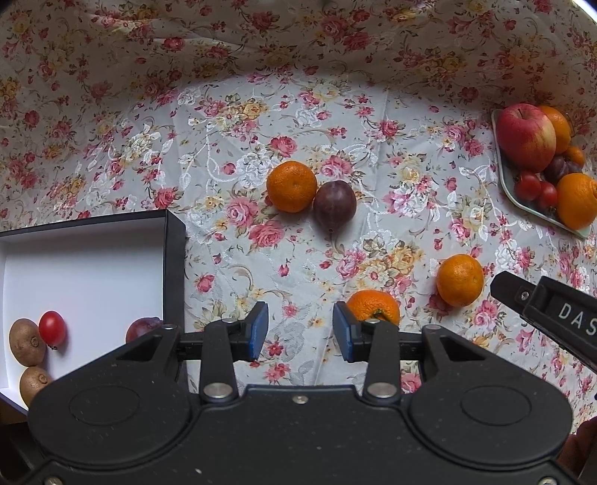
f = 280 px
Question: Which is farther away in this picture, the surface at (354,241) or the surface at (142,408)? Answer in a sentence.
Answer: Looking at the surface at (354,241) and the surface at (142,408), the one further back is the surface at (354,241).

